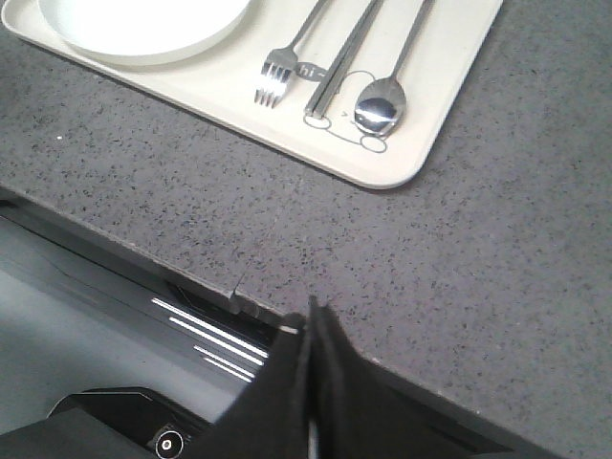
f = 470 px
The surface at x=282, y=169 has a depth from the camera of 34 centimetres.
In the real scene, the surface at x=36, y=124 and the surface at x=595, y=169 are separated by 41 centimetres, point to point.
In this image, the depth of the surface at x=433, y=120 is roughly 36 centimetres.
Between the surface at x=191, y=435 and the surface at x=76, y=60, the more distant from the lens is the surface at x=191, y=435.
Along the camera's viewing axis, the surface at x=155, y=221 is 32 centimetres out.
The z-distance from the camera to the surface at x=595, y=169 is 34 centimetres.
The z-distance from the camera to the surface at x=36, y=124 is 36 centimetres.
